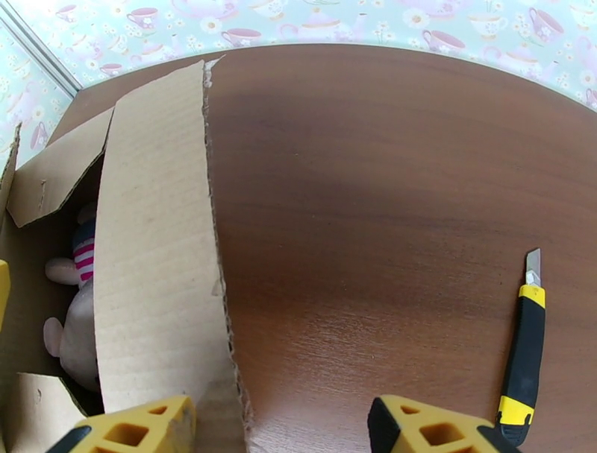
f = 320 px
Operator: Depth-wise, which is further back, the spot at pixel x=547, y=167 or the spot at pixel x=339, y=34?
Robot: the spot at pixel x=339, y=34
Operator: Please report the distance between the lens and the spot at pixel x=109, y=427. Roughly is fine.
Robot: 58 mm
Operator: The spot at pixel x=186, y=253 and the spot at pixel x=474, y=61: which is further from the camera?
Robot: the spot at pixel x=474, y=61
Operator: If you measured from the camera, would the spot at pixel x=402, y=48 or the spot at pixel x=148, y=121 be closer?
Robot: the spot at pixel x=148, y=121
Operator: Find the real distance, not the image one, between the spot at pixel x=402, y=48 and the spot at pixel x=148, y=121. Roughly is fine.
Robot: 415 mm
Operator: Next, the distance between the spot at pixel x=339, y=34 and the spot at pixel x=474, y=61. Roughly is fine.
Robot: 218 mm
Operator: The spot at pixel x=547, y=167 from the spot at pixel x=186, y=253, distance? Roughly is fine.
Robot: 372 mm
